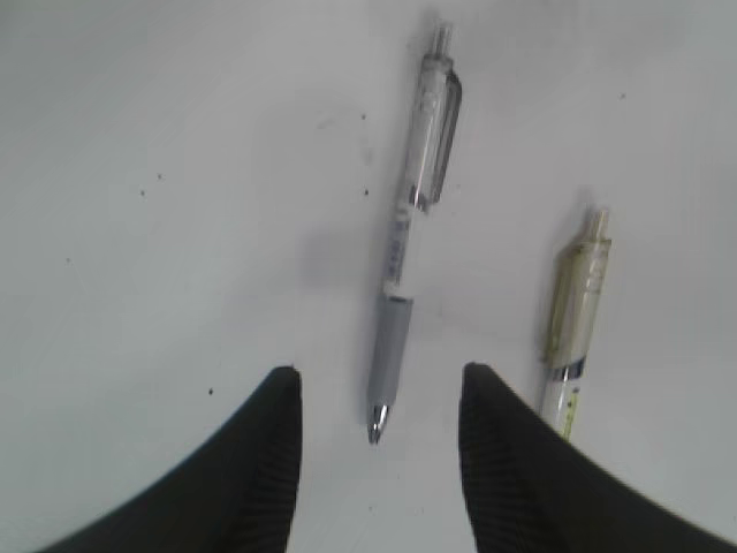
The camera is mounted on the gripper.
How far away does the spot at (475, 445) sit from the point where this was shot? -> The distance between the lens and the spot at (475, 445) is 10.3 cm.
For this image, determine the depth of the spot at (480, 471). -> From the viewpoint of this photo, the spot at (480, 471) is 10.0 cm away.
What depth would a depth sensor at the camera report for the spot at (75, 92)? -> The spot at (75, 92) appears at a camera distance of 20.3 cm.
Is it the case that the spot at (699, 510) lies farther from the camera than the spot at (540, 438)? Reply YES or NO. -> YES.
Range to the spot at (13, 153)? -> The depth of the spot at (13, 153) is 20.5 cm.
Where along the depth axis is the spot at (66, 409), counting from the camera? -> The picture puts the spot at (66, 409) at a depth of 21.5 cm.
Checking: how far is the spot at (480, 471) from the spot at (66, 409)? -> The actual distance between the spot at (480, 471) and the spot at (66, 409) is close to 17.8 cm.
